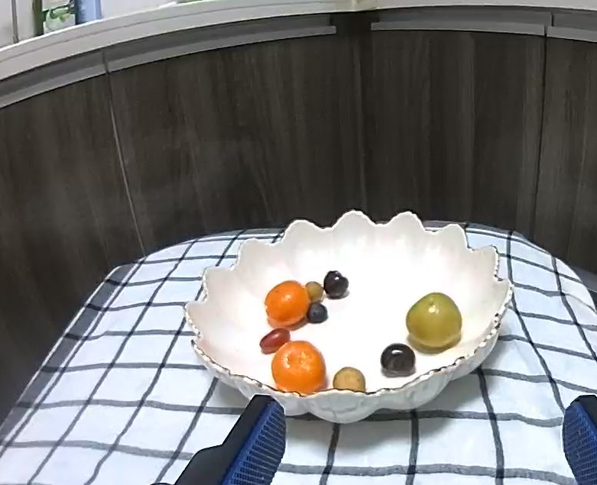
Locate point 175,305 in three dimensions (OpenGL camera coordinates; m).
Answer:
(-0.145, -0.070, -0.532)

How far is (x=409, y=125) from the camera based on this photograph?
75.2 cm

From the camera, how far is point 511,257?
1.664 feet

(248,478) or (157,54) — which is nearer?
(248,478)

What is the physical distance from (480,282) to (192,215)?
1.609ft

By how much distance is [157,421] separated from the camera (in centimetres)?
37.3

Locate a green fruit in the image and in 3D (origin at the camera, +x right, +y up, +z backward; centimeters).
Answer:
(433,321), at (11.0, -6.5, -37.2)

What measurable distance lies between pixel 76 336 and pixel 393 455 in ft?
1.244

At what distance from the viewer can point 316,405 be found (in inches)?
11.66

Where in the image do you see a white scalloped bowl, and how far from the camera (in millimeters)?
(371, 247), 508 millimeters

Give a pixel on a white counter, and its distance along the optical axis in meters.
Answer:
(456, 1), 0.561 meters

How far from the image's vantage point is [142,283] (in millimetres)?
588

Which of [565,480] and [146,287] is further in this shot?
[146,287]

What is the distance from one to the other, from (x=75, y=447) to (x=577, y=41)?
0.669m

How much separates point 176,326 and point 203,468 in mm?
426

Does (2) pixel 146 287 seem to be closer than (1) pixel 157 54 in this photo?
Yes

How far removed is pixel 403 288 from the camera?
47.7 centimetres

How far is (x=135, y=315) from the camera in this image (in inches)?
20.57

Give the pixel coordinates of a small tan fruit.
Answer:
(348, 379)

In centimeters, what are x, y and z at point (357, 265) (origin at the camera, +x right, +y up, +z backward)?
(6.4, -2.5, -50.8)

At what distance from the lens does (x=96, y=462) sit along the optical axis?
33.4 cm
